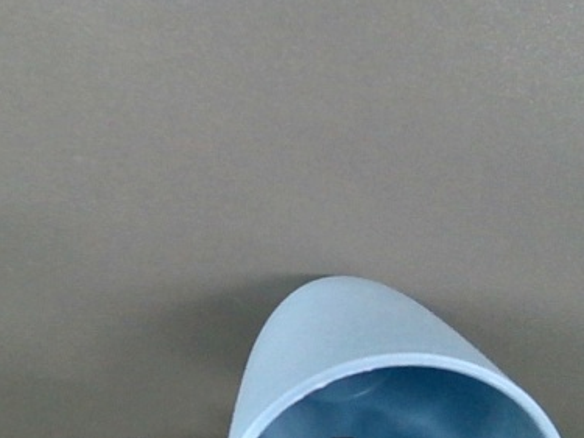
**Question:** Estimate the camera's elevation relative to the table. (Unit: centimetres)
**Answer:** 21.4

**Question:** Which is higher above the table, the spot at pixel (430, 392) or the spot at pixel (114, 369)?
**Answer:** spot at pixel (430, 392)

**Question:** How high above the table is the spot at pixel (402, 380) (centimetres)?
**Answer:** 2.1

